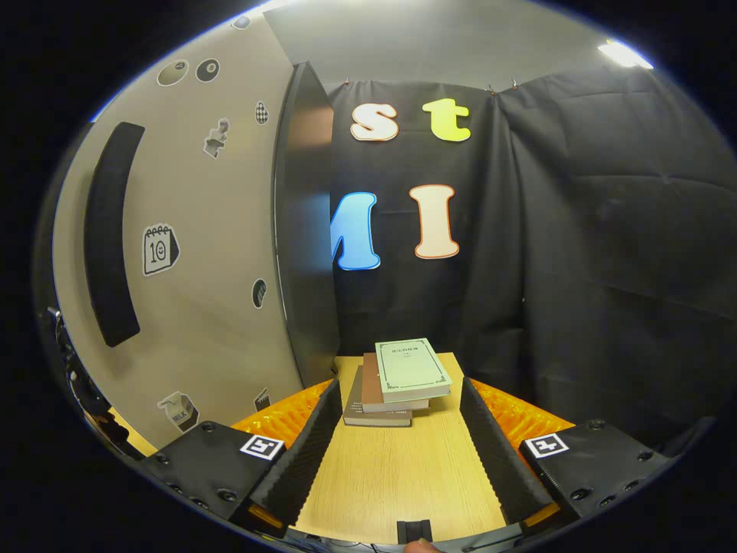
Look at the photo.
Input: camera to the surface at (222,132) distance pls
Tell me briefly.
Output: It's roughly 192 millimeters from the lens.
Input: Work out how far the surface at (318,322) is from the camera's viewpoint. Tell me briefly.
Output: 521 millimeters or so.
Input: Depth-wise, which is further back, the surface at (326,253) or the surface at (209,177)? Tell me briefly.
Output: It's the surface at (326,253).
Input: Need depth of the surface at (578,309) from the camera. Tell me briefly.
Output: I'd estimate 496 millimeters.
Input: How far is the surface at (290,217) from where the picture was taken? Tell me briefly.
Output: Looks like 381 millimeters.
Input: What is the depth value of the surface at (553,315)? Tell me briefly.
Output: Roughly 570 millimeters.
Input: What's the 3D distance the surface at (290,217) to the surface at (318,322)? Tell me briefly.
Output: Straight line: 264 millimeters.
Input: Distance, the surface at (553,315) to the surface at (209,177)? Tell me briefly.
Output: They're about 845 millimeters apart.
